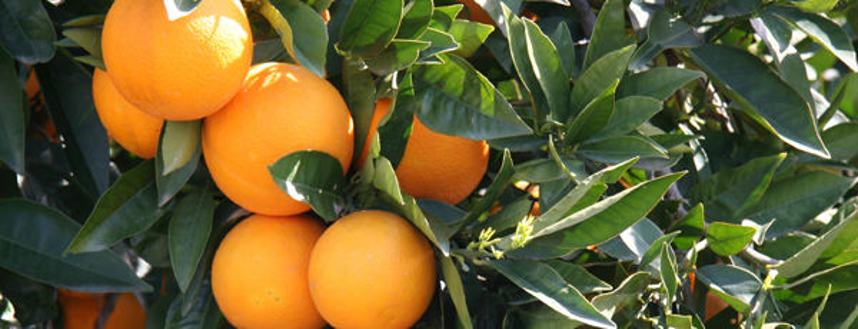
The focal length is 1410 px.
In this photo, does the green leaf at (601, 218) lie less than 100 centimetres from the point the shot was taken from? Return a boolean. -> true
